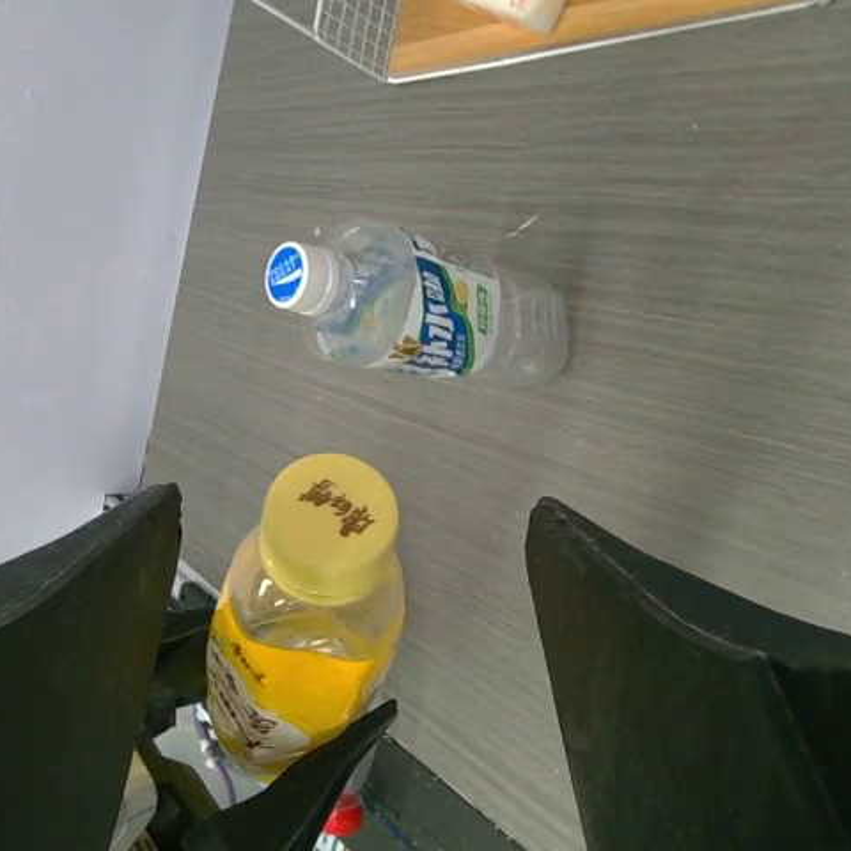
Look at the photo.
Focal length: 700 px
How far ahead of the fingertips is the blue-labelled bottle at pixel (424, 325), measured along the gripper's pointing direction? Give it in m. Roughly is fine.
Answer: 0.16 metres
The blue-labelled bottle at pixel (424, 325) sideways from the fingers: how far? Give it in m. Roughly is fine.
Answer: 0.03 metres to the right
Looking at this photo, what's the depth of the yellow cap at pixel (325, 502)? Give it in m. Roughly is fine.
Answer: 0.15 metres
